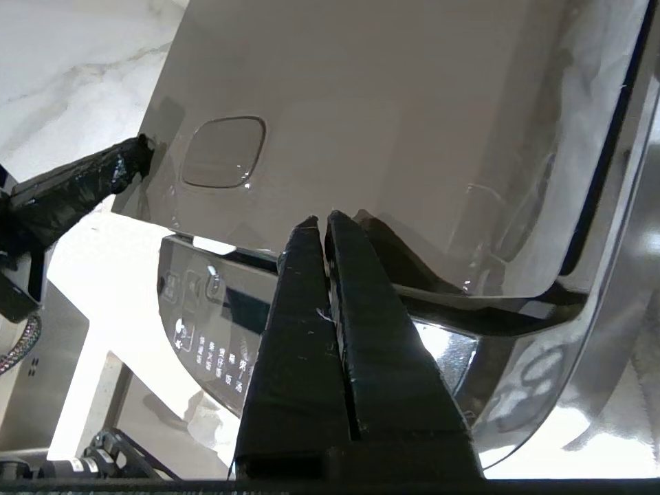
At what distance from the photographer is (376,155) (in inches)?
5.64

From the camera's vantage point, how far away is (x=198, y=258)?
0.251m

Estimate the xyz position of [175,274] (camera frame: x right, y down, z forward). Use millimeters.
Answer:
(-98, 17, 271)

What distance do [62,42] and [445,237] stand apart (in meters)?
0.739

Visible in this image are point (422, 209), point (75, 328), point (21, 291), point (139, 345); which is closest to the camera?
point (422, 209)

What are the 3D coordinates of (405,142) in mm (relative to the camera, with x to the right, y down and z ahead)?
(23, -32, 138)

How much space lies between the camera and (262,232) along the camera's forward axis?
0.167 m

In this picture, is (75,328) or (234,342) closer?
(234,342)

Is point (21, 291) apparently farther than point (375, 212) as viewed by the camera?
Yes

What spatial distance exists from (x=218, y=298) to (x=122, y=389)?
709mm

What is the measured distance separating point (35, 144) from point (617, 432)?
2.493ft

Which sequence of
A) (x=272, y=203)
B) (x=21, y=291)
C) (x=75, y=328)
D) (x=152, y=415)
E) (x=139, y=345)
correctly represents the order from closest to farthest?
(x=272, y=203) → (x=21, y=291) → (x=139, y=345) → (x=152, y=415) → (x=75, y=328)

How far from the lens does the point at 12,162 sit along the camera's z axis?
0.607 metres

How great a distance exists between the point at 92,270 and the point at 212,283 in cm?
75.3

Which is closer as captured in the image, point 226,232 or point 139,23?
point 226,232

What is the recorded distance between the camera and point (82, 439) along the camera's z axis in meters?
0.753

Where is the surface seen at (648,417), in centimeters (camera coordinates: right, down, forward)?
(17.6, 9.5, 25.8)

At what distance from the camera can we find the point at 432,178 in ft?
0.430

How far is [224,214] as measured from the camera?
186mm

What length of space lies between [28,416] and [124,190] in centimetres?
123.9

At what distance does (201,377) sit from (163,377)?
0.434 m

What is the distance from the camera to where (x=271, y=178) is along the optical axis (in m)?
0.172

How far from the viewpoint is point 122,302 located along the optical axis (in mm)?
739
